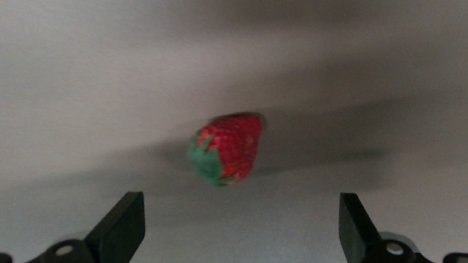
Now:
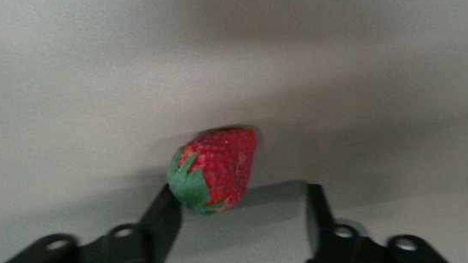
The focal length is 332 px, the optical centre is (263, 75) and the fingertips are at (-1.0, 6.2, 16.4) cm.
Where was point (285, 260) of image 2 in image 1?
[284, 230]
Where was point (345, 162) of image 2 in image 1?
[340, 140]
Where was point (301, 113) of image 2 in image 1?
[301, 96]
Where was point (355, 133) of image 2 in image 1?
[349, 113]
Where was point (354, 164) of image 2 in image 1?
[347, 142]
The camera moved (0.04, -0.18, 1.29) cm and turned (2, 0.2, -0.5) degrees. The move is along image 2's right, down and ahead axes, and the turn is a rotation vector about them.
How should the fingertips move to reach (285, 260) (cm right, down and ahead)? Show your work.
Match in image 1: (284, 230)
Lens distortion: small, but the parallax is too slight for a reliable depth
Estimated depth ≈ 16.9 cm
Right of the camera ≈ 1.1 cm
Down from the camera ≈ 9.6 cm
Offset = (right, down, depth) − fingertips = (1.1, 9.6, 16.9) − (-1.0, 6.2, 16.4) = (2.1, 3.4, 0.5) cm
Between the fingers? no
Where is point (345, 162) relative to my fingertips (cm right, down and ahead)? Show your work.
Match in image 1: (340, 140)
Lens distortion: small
With the camera's turn undone = (340, 140) rotated by (-2, -0.2, 0.5) degrees = (339, 153)
Disparity in y = 153 − 162 = -9 px, too small to triangulate
Estimated depth ≈ 15.3 cm
Right of the camera = (x − centre x) × depth ÷ focal length = (345 − 263) × 15.3 ÷ 332 = 3.8 cm
Down from the camera = (y − centre y) × depth ÷ focal length = (162 − 75) × 15.3 ÷ 332 = 4.0 cm
Offset = (right, down, depth) − fingertips = (3.8, 4.0, 15.3) − (-1.0, 6.2, 16.4) = (4.8, -2.2, -1.1) cm
Between the fingers? no
